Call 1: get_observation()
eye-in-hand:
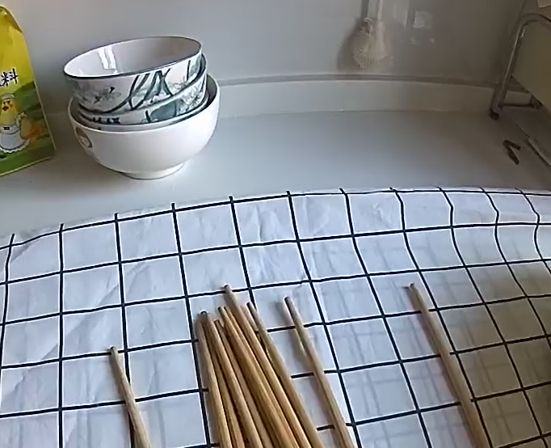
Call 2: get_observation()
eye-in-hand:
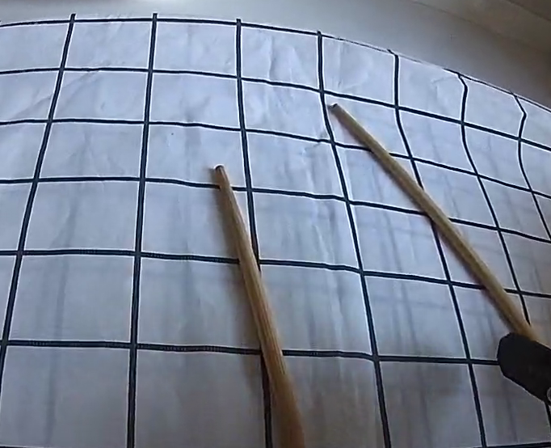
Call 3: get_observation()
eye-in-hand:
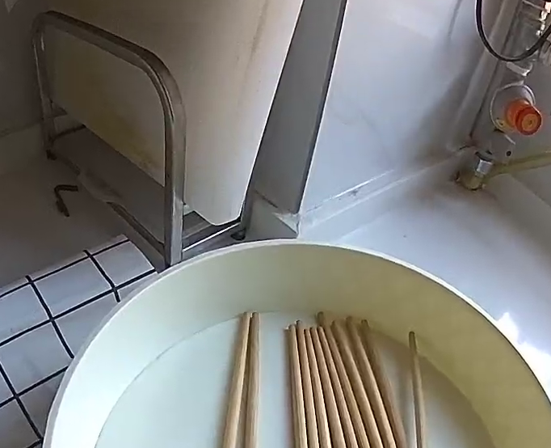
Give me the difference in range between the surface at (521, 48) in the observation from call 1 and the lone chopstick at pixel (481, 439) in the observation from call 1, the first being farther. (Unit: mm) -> 254 mm.
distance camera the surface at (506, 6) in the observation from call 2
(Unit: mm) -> 453 mm.
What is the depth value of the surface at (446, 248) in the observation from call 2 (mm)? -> 239 mm.
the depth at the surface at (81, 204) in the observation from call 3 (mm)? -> 431 mm.
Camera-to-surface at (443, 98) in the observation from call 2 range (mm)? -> 298 mm.
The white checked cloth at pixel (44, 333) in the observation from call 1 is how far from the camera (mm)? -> 326 mm.
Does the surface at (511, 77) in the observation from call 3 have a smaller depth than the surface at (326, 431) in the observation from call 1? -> Nope.
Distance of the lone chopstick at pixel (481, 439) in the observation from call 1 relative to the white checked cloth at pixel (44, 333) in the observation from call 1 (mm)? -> 320 mm.
